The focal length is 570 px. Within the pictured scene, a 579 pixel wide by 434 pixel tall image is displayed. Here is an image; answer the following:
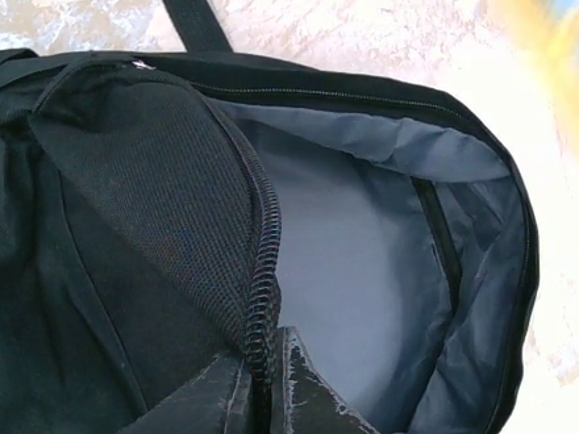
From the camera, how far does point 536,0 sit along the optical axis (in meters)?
0.390

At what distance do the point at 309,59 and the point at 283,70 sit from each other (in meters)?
0.107

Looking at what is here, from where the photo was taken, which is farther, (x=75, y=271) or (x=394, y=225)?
(x=394, y=225)

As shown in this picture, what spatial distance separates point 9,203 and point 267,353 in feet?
0.677

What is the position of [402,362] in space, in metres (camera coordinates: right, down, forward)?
(0.070, 0.090, 0.346)

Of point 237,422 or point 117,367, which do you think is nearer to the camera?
point 237,422

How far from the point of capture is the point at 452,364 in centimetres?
32.6

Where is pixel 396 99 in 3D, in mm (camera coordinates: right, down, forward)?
(52, -57, 275)

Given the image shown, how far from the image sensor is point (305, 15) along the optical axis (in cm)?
36.7

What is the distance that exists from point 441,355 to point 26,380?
8.97 inches

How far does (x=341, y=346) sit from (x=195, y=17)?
220 mm

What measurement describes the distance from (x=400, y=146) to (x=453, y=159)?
0.029 metres

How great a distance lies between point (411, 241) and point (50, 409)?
220 millimetres

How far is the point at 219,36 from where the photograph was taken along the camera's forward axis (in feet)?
1.166

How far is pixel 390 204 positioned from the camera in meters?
0.349

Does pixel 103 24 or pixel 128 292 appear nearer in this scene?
pixel 128 292

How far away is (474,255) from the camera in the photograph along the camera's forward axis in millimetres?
334

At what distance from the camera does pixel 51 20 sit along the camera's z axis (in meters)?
0.345

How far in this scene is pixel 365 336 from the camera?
0.345 metres

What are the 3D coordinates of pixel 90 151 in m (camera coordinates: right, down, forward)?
(-0.075, -0.025, 0.218)

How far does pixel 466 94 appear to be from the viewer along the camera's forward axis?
0.379 metres

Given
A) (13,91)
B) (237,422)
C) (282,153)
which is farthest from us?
(282,153)

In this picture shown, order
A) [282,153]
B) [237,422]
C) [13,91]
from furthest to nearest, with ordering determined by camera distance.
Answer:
[282,153] > [13,91] > [237,422]
